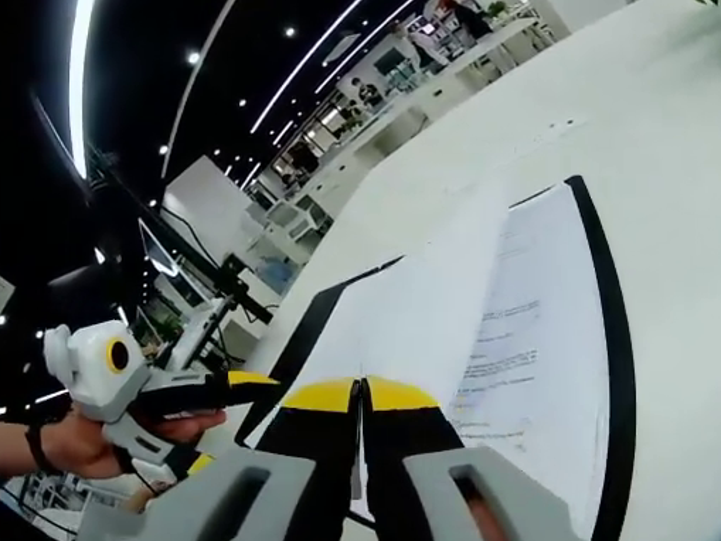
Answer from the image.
Please tell me the depth of the spot at column 496, row 224 as seen from the camera.
A. 28.6 cm
B. 13.4 cm
C. 19.6 cm
A
I'd like the distance from the camera to the spot at column 318, row 210.
A. 154.2 cm
B. 330.8 cm
B
Could you estimate how far the spot at column 502, row 477 is from the camera?
A. 4.9 cm
B. 3.0 cm
A
Determine whether the spot at column 544, row 196 or the spot at column 551, row 308 is closer to the camera.
A. the spot at column 551, row 308
B. the spot at column 544, row 196
A
the spot at column 285, row 156 further than 300 cm from cam
A. No
B. Yes
B
Range to the spot at column 469, row 269?
A. 43.3 cm
B. 68.7 cm
C. 27.3 cm
C
Find the real distance, not the image one, between the spot at column 544, row 196 and the spot at column 496, row 224.
A. 6.1 cm
B. 2.9 cm
A
